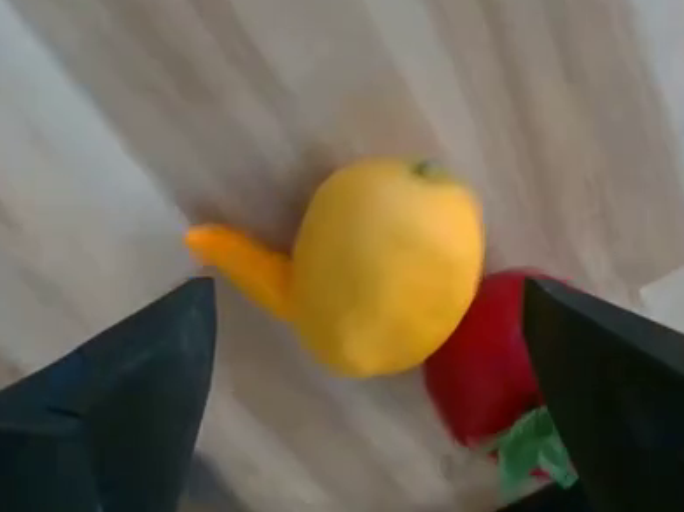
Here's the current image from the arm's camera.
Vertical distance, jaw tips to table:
9.1cm
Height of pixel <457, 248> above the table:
4.6cm
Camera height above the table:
17.9cm
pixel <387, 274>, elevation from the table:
5.0cm
